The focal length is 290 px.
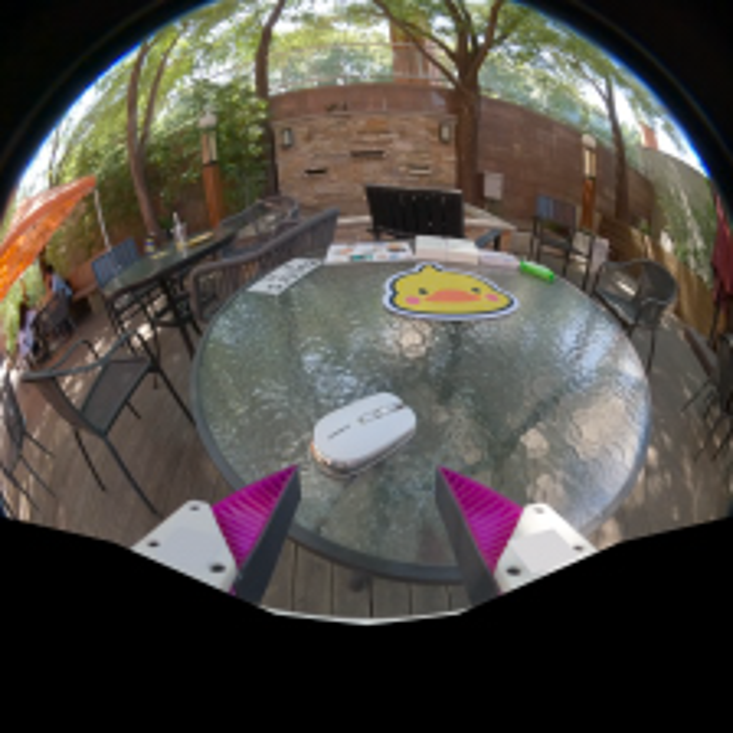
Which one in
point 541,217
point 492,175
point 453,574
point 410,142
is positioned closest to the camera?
point 453,574

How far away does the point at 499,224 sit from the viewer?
2.29m

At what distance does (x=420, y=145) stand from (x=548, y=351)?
4.18 m

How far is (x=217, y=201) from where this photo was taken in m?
2.72

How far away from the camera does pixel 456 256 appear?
0.61m

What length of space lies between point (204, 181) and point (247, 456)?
12.075 feet

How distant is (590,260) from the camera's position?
72.04 inches

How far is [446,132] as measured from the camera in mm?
2905

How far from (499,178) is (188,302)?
4575 millimetres

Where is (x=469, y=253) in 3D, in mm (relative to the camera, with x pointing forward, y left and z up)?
(598, -238, 259)

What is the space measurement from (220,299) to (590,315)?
1.20 metres

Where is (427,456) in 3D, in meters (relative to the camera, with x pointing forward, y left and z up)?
(0.243, -0.054, -0.081)

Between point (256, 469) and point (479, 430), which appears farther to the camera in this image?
point (479, 430)

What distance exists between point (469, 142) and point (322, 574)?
472.6 cm

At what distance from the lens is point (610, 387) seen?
11.26 inches

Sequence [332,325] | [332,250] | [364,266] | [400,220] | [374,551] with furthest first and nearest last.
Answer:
[400,220], [332,250], [364,266], [332,325], [374,551]

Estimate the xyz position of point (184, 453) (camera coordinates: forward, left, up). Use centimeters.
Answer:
(106.9, 83.3, -40.1)

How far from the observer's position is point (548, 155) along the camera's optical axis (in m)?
3.04

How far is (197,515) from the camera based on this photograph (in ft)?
0.28

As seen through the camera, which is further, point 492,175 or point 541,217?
point 492,175

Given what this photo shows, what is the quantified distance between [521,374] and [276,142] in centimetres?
438.8

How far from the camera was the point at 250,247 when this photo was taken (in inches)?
80.50
